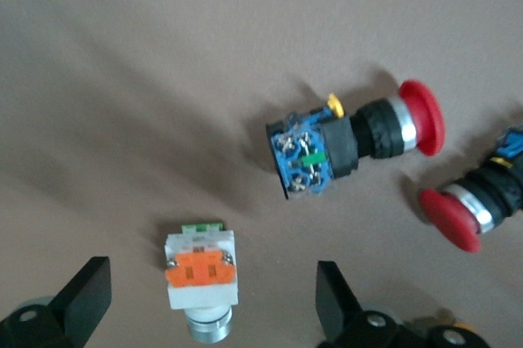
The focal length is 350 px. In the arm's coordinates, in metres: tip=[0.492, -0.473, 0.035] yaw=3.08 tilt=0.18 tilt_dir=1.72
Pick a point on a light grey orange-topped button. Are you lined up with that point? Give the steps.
Light grey orange-topped button: at (202, 275)
Going straight down, the gripper lands at: (214, 267)
Offset right in the image ≈ -0.007 m
Offset up in the image ≈ -0.004 m
Image right, in the arm's axes = (cos(yaw), sin(yaw)) = (cos(3.08), sin(3.08)) = (-0.998, 0.062)
Image up, in the arm's axes = (-sin(yaw), cos(yaw)) = (-0.062, -0.998)
Move = offset right × image right + offset up × image up = -0.007 × (-0.998, 0.062) + (-0.004) × (-0.062, -0.998) = (0.007, 0.004) m
New position = tip + move = (0.492, -0.473) + (0.007, 0.004) = (0.499, -0.469) m
Length of the move = √(0.007² + 0.004²) = 0.008 m
Lined up (within 0.02 m)? 0.008 < 0.02, so yes
